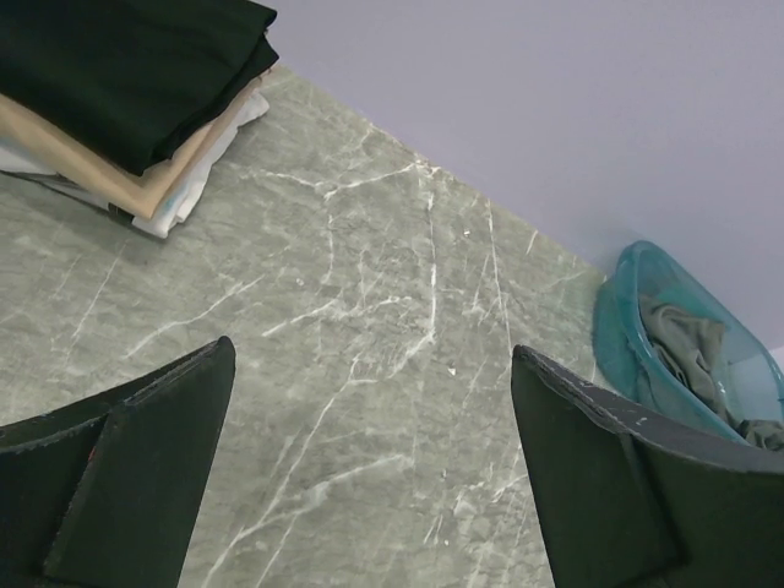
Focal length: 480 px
**Question:** How far are the fingers' ends from the cloth seen at <126, 74>? (in cm) Roughly is fine.
**Answer:** Around 28 cm to the cloth seen at <126, 74>.

